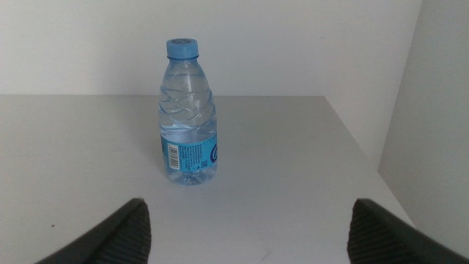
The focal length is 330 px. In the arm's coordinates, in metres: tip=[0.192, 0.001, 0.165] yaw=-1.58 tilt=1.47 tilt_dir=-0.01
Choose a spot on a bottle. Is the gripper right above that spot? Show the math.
Bottle: at (187, 113)
Spot straight below the gripper: below the image
Offset right in the image ≈ -0.055 m
Offset up in the image ≈ 0.235 m
Image right, in the arm's axes = (cos(yaw), sin(yaw)) = (cos(-1.58), sin(-1.58)) = (-0.009, -1.000)
Image up, in the arm's axes = (-sin(yaw), cos(yaw)) = (1.000, -0.009)
Move = offset right * image right + offset up * image up = -0.055 * (-0.009, -1.000) + 0.235 * (1.000, -0.009) = (0.235, 0.053) m
Goal = tip + move = (0.192, 0.001) + (0.235, 0.053) = (0.427, 0.054) m
Distance to move = sqrt(0.235^2 + 0.053^2) = 0.241 m
Lined up (within 0.02 m)? 0.241 >= 0.02, so no
